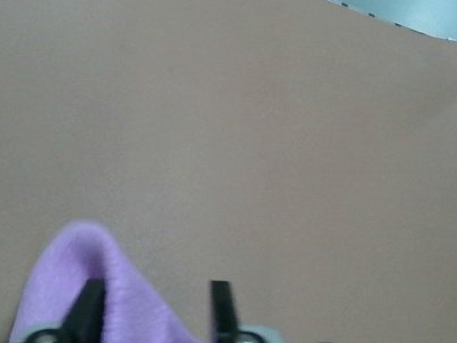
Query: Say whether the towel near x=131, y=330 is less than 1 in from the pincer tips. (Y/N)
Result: Y
